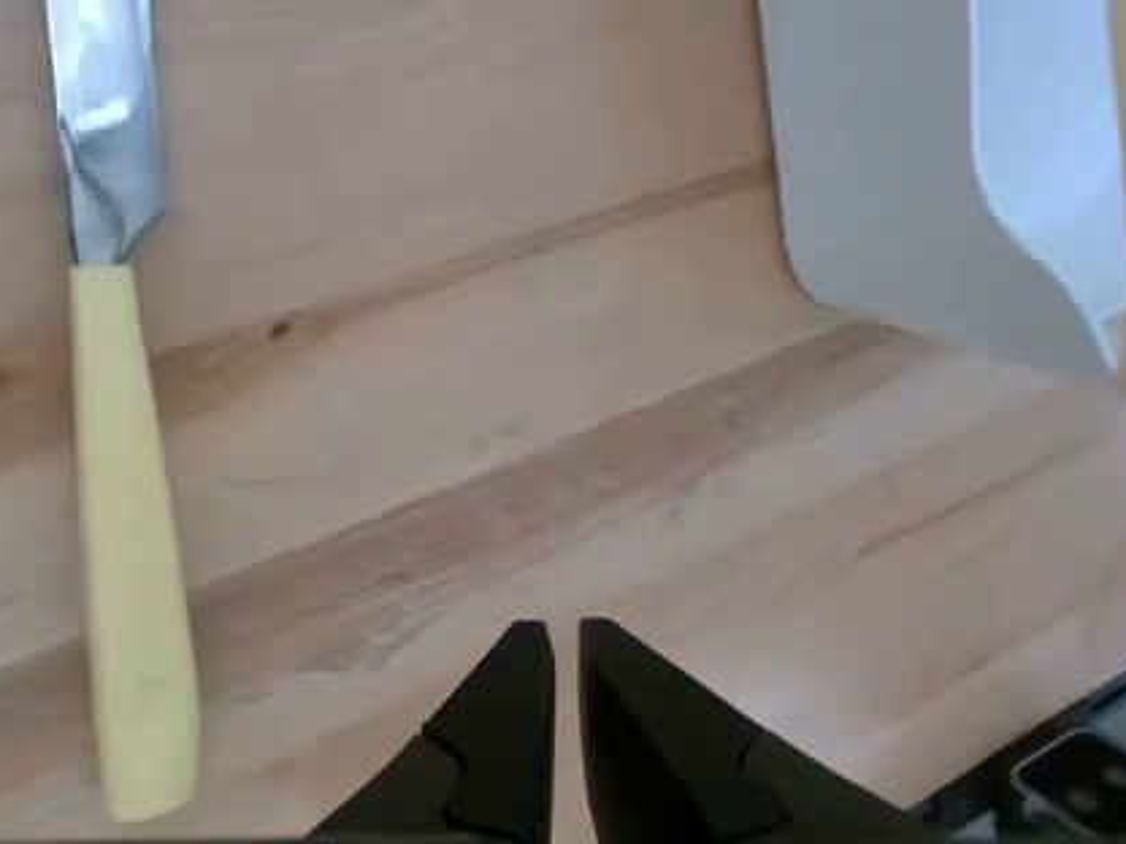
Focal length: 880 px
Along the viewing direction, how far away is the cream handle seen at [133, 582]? 16.5 cm
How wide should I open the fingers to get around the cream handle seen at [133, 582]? 1.6 cm
